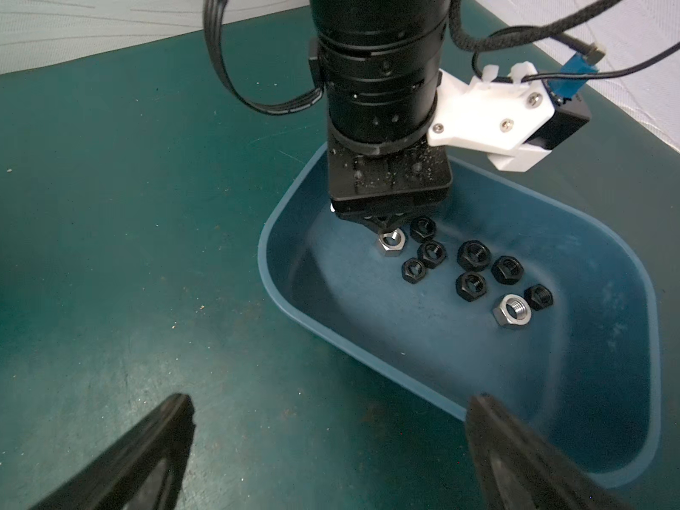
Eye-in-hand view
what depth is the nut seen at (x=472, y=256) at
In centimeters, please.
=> 26.3 centimeters
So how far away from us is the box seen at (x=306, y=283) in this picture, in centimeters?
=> 24.6 centimeters
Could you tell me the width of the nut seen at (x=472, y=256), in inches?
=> 1.2 inches
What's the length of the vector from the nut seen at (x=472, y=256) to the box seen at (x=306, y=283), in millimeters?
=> 154 millimeters
